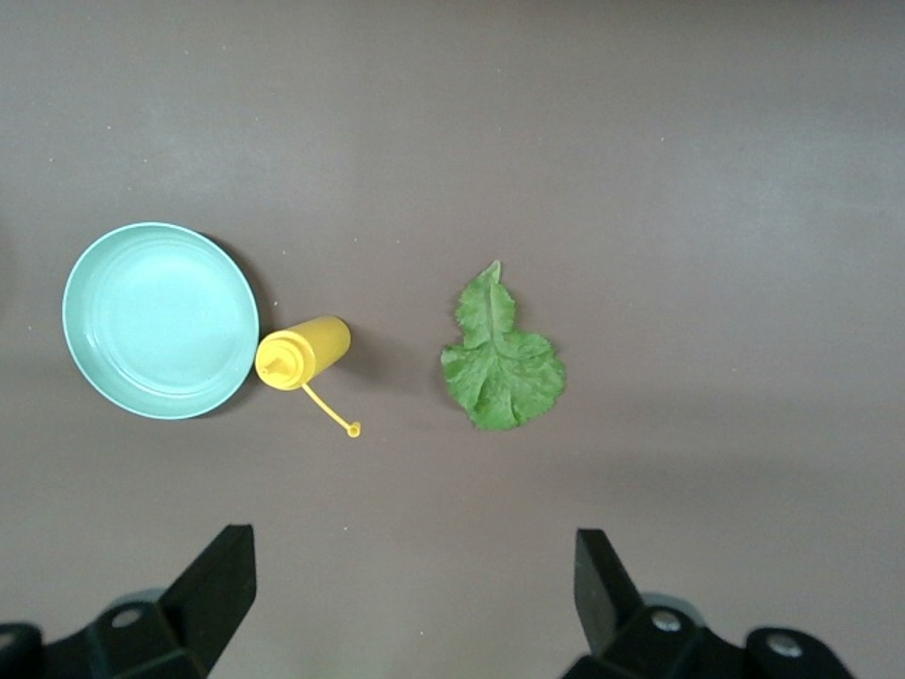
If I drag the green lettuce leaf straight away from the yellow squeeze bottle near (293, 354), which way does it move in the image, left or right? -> Right.
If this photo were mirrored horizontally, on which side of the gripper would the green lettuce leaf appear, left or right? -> Left.
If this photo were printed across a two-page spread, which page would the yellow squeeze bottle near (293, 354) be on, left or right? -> Left.
